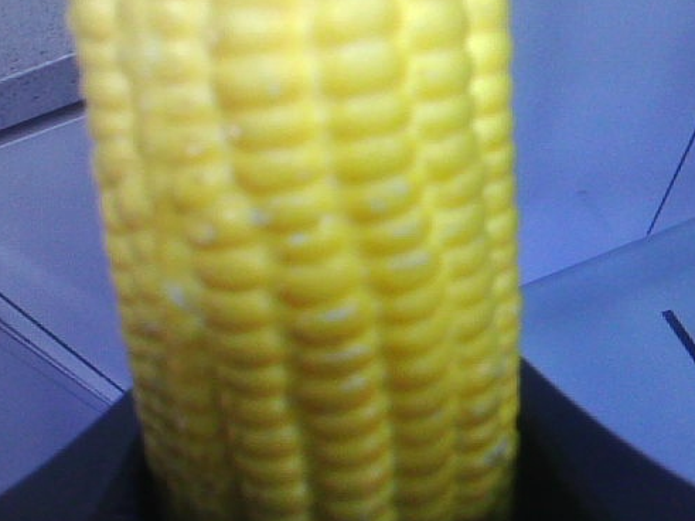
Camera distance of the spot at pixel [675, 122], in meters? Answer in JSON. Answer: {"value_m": 0.901}
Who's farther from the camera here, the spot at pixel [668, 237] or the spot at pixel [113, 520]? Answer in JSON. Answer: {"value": "spot at pixel [668, 237]"}
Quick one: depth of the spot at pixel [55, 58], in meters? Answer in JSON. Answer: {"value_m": 0.475}
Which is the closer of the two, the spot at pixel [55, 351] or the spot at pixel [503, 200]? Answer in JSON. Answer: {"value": "spot at pixel [503, 200]"}
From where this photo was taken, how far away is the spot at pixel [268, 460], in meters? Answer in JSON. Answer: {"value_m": 0.076}
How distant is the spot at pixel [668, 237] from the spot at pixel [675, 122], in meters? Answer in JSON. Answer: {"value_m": 0.476}
